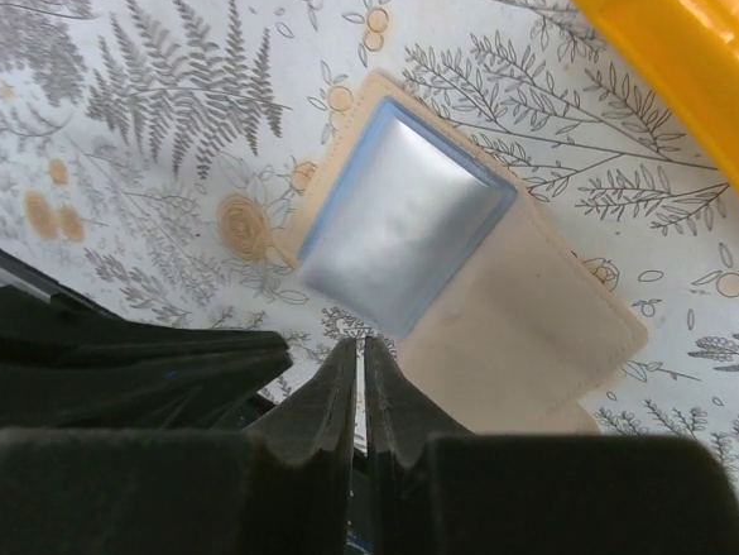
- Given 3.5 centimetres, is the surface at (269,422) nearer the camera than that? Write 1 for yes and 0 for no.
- 0
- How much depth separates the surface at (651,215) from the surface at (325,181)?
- 6.4 centimetres
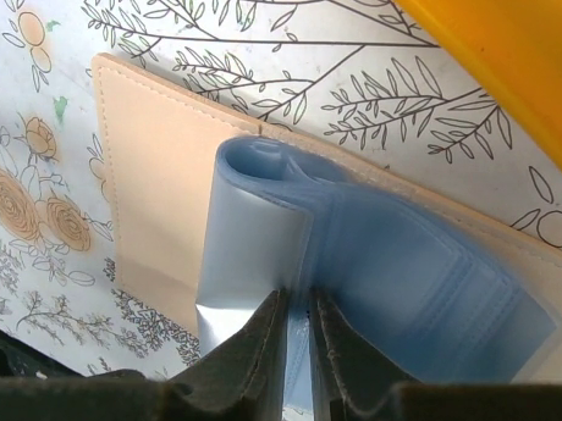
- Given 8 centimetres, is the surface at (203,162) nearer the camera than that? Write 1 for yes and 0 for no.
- 0
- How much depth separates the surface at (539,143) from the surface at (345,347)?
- 2.5 centimetres
